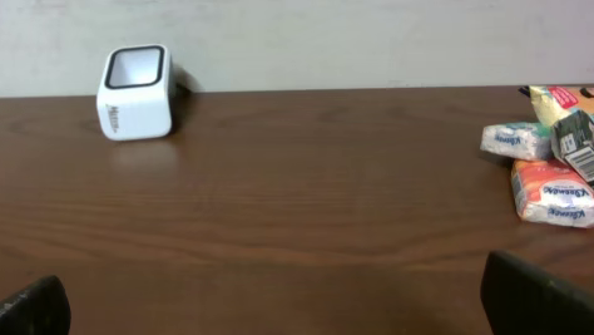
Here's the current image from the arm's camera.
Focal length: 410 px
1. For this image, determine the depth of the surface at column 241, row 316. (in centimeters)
roughly 28.7 centimeters
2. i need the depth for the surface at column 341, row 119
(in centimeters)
roughly 53.2 centimeters
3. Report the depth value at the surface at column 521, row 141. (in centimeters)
roughly 39.5 centimeters
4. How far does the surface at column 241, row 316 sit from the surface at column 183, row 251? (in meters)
roughly 0.085 meters
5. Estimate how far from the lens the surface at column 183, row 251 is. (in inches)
roughly 13.4 inches
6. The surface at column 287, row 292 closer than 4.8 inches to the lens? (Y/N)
N
